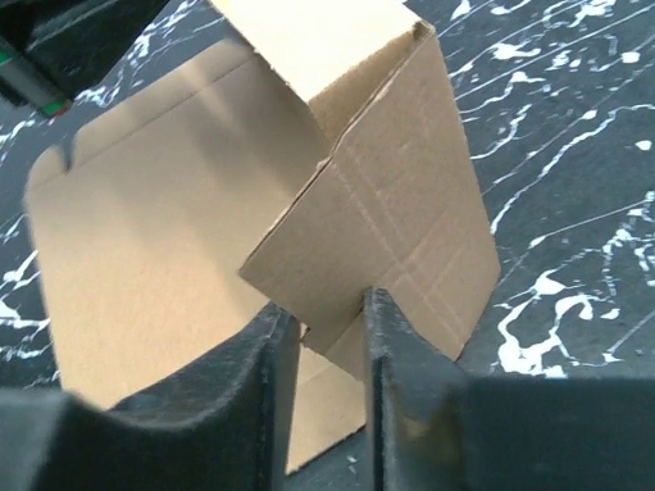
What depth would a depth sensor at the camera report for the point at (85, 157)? 34.1 centimetres
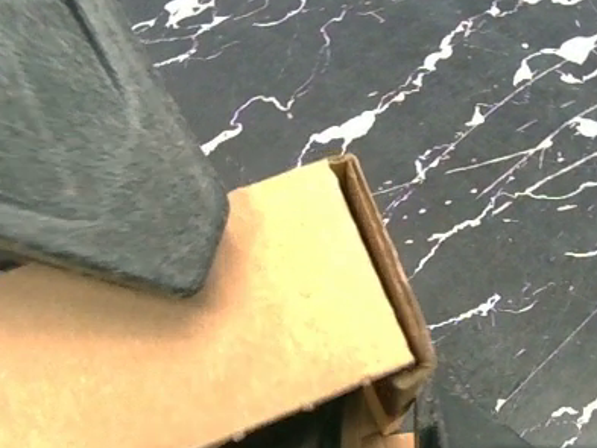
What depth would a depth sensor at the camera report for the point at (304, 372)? 7.9 centimetres
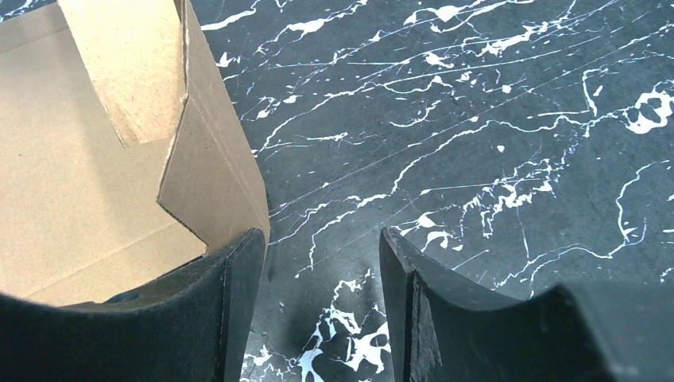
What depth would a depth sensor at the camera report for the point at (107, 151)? 22.9 centimetres
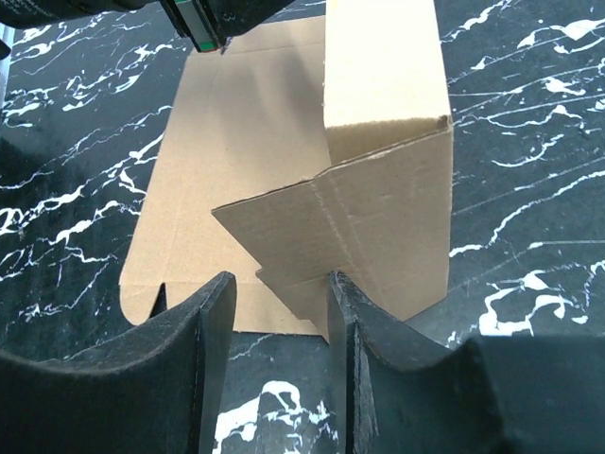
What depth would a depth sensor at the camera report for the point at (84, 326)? 25.5 centimetres
